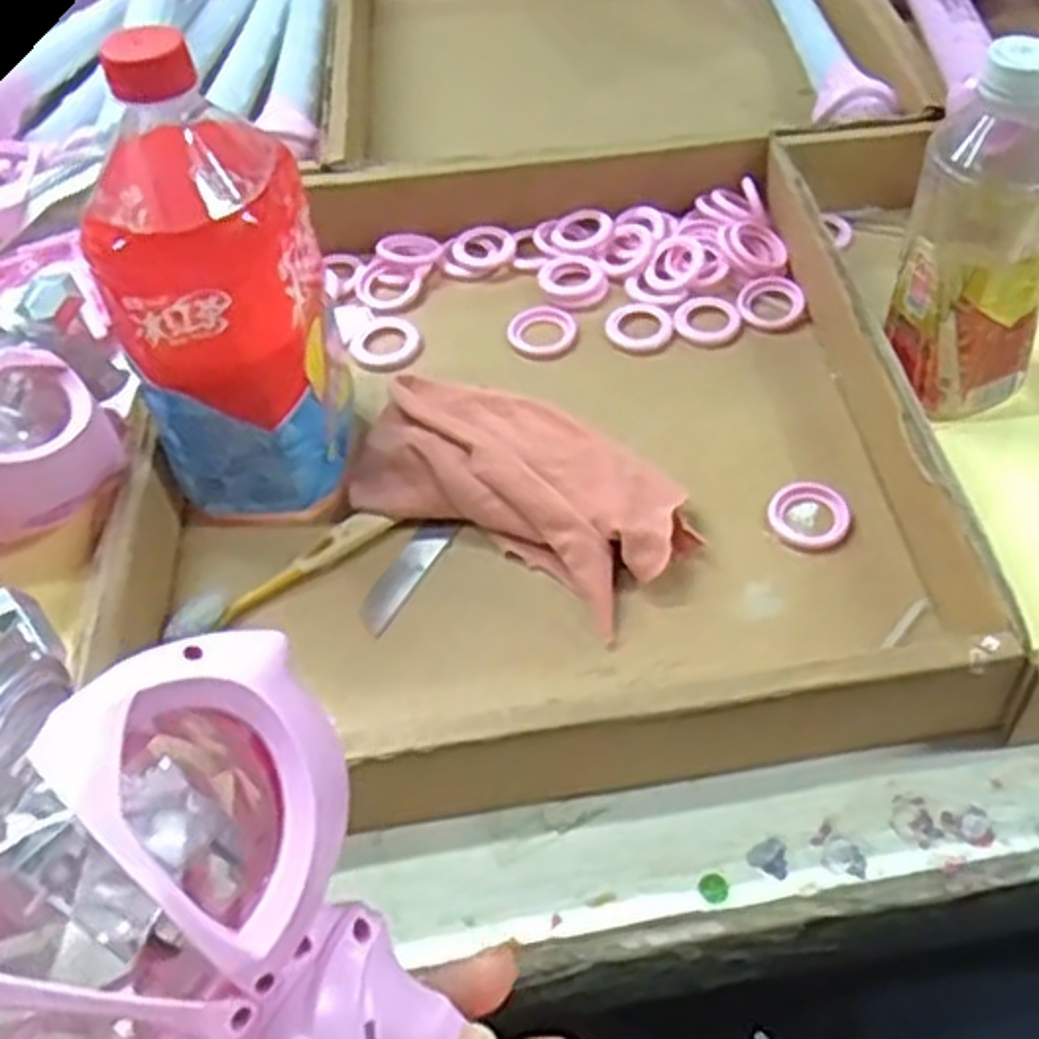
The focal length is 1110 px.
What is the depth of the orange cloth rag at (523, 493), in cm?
51.4
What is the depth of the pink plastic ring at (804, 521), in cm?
51.7
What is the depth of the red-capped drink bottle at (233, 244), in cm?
46.8
